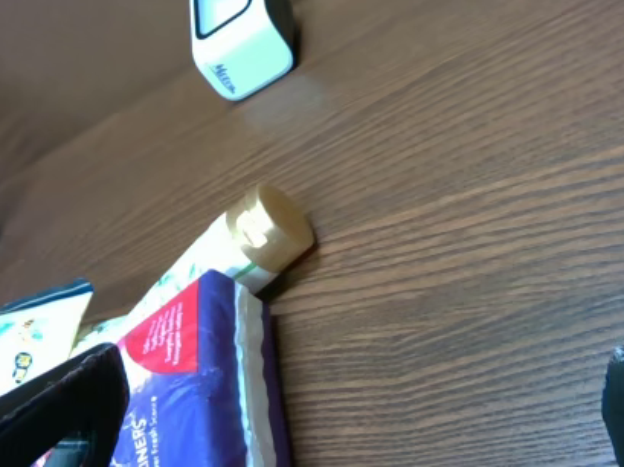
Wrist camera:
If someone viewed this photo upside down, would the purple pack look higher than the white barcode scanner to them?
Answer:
yes
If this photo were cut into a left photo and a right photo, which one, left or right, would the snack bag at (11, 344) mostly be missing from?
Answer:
right
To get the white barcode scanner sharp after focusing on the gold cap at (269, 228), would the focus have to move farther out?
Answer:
yes
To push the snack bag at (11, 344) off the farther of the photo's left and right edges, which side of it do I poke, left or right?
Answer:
left
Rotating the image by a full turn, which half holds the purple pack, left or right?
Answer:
left
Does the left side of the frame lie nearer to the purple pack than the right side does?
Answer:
yes
